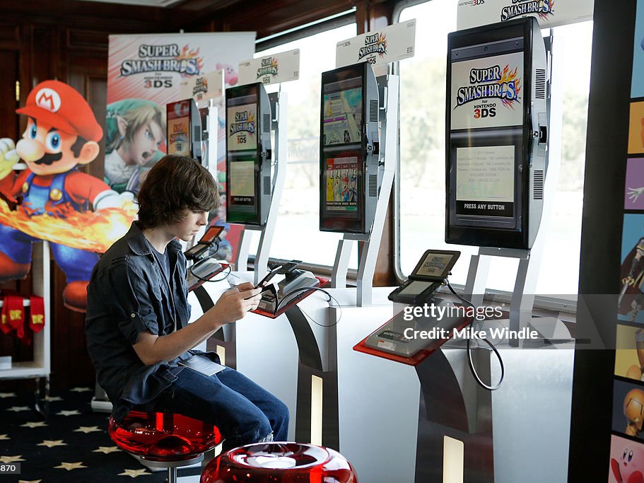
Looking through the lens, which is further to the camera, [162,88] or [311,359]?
[162,88]

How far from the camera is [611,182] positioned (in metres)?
2.15

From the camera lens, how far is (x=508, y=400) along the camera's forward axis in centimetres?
240

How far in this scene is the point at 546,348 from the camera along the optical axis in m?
2.42

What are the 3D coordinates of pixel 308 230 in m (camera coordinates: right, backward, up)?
(-0.09, -5.14, 0.07)

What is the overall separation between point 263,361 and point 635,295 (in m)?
2.13

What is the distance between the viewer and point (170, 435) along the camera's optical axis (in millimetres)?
2535

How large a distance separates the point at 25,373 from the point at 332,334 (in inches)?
113

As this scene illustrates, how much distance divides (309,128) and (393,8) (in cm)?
105

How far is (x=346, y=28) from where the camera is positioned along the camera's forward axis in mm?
4719

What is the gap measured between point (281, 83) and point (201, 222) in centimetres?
164

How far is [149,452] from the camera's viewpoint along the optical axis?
2512 millimetres

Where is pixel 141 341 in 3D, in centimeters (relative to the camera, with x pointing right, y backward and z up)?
(-56, -239, -31)

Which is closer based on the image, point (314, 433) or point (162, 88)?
point (314, 433)

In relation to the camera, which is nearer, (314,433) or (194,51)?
(314,433)

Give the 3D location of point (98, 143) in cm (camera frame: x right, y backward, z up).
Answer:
(-178, -612, 78)

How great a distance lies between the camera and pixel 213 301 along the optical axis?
3862 mm

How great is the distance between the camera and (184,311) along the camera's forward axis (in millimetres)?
2729

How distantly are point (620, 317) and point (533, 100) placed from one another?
2.22 ft

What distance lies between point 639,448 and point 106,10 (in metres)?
5.32

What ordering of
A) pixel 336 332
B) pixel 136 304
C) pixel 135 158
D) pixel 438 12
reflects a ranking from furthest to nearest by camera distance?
pixel 135 158 → pixel 438 12 → pixel 336 332 → pixel 136 304

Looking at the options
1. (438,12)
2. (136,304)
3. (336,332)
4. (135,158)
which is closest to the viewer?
(136,304)

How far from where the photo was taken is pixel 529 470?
2.42m
